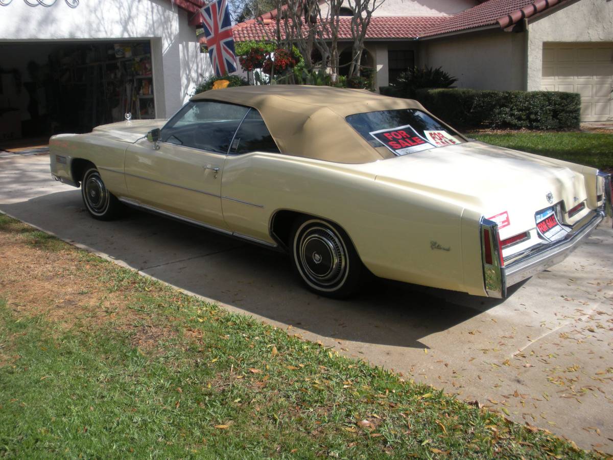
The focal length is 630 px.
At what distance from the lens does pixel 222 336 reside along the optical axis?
4215mm

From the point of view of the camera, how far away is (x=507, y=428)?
3.21 m

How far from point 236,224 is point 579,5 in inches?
593

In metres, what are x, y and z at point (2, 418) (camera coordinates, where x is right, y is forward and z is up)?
(-1.53, 3.19, -0.95)

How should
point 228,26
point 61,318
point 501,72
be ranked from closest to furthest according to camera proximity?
point 61,318 → point 228,26 → point 501,72

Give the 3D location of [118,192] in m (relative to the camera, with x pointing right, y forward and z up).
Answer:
(-1.99, 6.70, 0.39)

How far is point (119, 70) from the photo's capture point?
16359 millimetres

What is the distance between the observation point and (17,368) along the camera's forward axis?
3721 millimetres

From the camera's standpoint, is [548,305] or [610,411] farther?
[548,305]

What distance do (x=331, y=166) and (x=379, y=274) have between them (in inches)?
35.0

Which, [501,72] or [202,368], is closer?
[202,368]

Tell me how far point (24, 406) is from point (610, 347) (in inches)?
140

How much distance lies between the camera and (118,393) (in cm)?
346

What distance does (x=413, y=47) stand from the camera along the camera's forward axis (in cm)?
2397

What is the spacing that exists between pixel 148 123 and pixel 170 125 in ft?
5.64

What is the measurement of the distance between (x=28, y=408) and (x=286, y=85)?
4.08 metres

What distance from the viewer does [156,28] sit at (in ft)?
47.0

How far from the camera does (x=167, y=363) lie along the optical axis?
12.6 feet

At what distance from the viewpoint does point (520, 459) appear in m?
2.95

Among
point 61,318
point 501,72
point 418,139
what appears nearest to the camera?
point 61,318

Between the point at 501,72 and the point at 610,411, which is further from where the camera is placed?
the point at 501,72

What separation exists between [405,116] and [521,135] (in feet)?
31.4

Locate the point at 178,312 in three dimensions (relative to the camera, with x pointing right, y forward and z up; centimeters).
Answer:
(-93, 459, -60)
